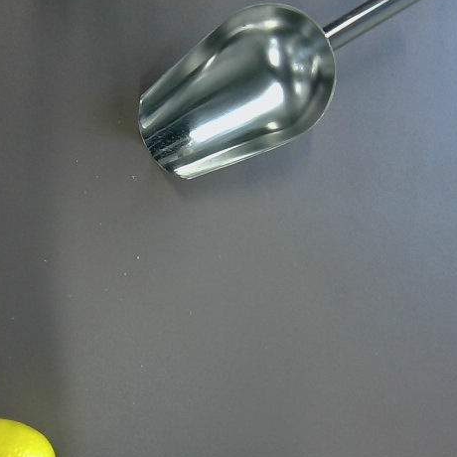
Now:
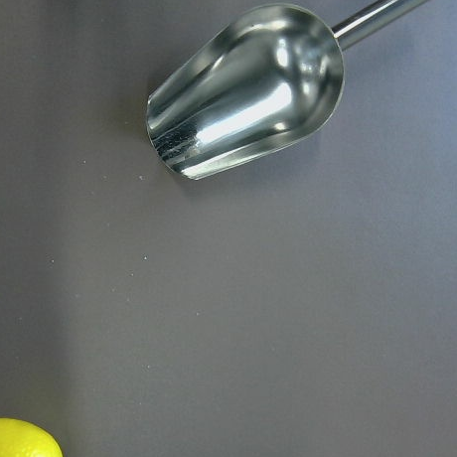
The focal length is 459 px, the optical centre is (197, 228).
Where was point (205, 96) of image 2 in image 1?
[197, 96]
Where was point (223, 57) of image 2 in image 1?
[215, 56]
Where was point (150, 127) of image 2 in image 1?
[142, 126]
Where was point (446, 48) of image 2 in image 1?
[437, 48]
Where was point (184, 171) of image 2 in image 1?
[176, 170]
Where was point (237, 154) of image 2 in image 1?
[230, 153]
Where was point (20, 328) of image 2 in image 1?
[12, 328]
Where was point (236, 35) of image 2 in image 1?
[228, 34]
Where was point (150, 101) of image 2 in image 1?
[142, 101]
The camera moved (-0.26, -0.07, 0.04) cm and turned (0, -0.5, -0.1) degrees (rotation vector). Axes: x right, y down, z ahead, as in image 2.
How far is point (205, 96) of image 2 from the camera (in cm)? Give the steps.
In image 1: (197, 96)
Lens distortion: small
Corrected for the turn = (197, 96) rotated by (0, 0.5, 0.1) degrees = (201, 96)
Parallax in x = 201 - 205 = -4 px, too small to triangulate
Depth ~ 33.4 cm
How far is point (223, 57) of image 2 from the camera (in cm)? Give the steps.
In image 1: (215, 56)
Lens distortion: small
Corrected for the turn = (215, 56) rotated by (0, 0.5, 0.1) degrees = (219, 56)
Parallax in x = 219 - 223 = -4 px, too small to triangulate
Depth ~ 32.8 cm
